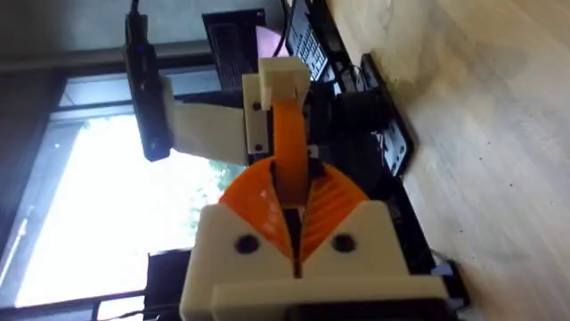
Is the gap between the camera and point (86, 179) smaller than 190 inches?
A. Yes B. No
A
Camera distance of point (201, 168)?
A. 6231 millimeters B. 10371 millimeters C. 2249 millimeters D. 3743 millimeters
D
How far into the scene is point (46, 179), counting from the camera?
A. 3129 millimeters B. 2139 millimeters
A
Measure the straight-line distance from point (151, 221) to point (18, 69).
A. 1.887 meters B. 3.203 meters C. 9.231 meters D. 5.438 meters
A
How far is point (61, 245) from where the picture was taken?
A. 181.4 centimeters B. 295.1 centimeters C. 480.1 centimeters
B
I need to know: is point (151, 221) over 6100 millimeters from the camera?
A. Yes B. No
B
